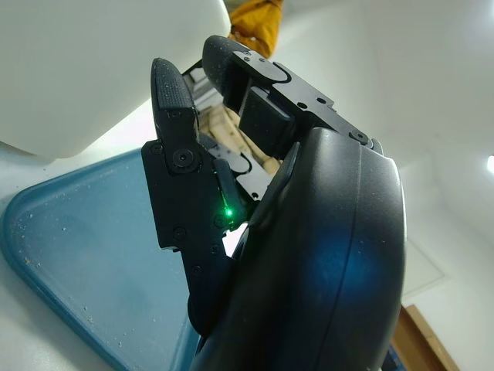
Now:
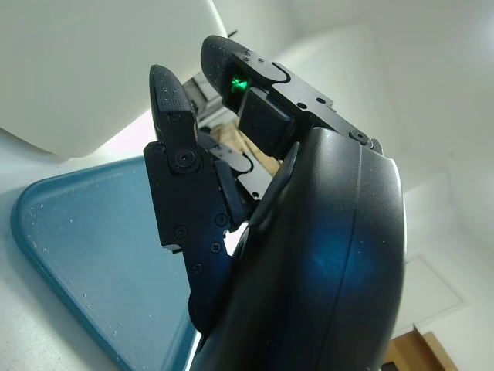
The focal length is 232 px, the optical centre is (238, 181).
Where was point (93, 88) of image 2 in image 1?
[79, 83]
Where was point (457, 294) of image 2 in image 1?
[439, 269]
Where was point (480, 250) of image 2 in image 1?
[462, 228]
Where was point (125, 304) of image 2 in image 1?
[128, 312]
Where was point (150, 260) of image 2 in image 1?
[150, 262]
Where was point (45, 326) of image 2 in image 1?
[47, 347]
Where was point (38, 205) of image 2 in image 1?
[27, 216]
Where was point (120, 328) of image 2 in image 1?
[125, 338]
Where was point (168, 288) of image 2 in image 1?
[170, 289]
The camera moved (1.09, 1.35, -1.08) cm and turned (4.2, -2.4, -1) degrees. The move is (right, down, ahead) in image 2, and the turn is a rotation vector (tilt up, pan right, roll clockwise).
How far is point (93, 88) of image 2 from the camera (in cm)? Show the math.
Match in image 1: (79, 83)
Lens distortion: small
Corrected for the turn = (79, 83) rotated by (-4.2, 2.4, 1) degrees = (98, 102)
Parallax in y = 102 - 88 = 14 px
Pixels from centre = 102 - 181 = -79 px
Depth = (focal length * move down - pixels from centre * move ahead) / parallax = (232 * 1.35 - (-79) * (-1.08)) / 14 = (313.2 - 85.32) / 14 = 227.88 / 14 = 16.3 cm
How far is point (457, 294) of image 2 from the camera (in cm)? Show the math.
Match in image 1: (439, 269)
Lens distortion: too large to triangulate
Depth by eye: about 250.6 cm
